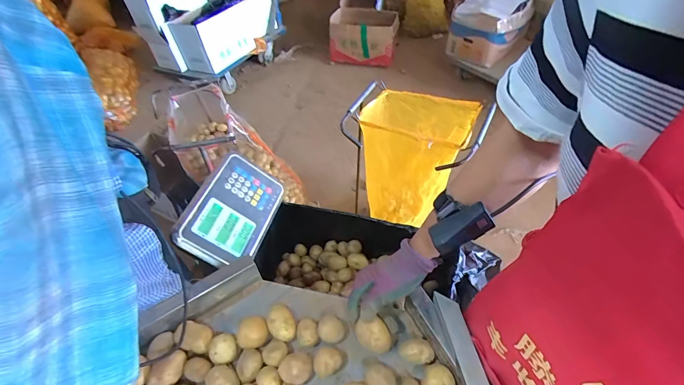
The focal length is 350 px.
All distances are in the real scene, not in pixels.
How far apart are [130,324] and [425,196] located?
0.809m

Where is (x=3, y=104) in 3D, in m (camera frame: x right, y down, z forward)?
(-0.243, -0.063, 0.254)

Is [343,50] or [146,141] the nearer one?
[146,141]

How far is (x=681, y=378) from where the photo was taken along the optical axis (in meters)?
0.172

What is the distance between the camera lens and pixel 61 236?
0.305 meters

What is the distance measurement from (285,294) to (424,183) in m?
0.550

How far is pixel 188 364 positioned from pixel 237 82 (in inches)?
86.73

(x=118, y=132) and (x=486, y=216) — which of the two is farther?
(x=118, y=132)

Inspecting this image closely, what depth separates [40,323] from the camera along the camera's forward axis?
11.55 inches

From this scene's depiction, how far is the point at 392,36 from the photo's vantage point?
219.8 cm

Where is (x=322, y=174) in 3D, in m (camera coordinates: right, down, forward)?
(-0.100, -0.092, 1.835)

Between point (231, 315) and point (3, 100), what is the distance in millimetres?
409

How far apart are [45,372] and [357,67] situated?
229.6cm

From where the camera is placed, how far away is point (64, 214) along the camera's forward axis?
11.90 inches

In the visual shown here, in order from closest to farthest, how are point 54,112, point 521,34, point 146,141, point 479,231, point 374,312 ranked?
point 54,112, point 479,231, point 374,312, point 146,141, point 521,34

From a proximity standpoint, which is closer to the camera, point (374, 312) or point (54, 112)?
point (54, 112)

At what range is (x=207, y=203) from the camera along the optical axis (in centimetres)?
69.5

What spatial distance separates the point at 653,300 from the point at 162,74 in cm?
283.1

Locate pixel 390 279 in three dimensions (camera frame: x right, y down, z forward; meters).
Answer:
(0.064, 0.114, 0.462)

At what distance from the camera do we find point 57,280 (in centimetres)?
30.4

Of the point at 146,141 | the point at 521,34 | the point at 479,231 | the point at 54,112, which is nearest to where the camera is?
the point at 54,112

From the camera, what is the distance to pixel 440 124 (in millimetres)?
1044

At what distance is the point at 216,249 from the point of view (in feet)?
2.212
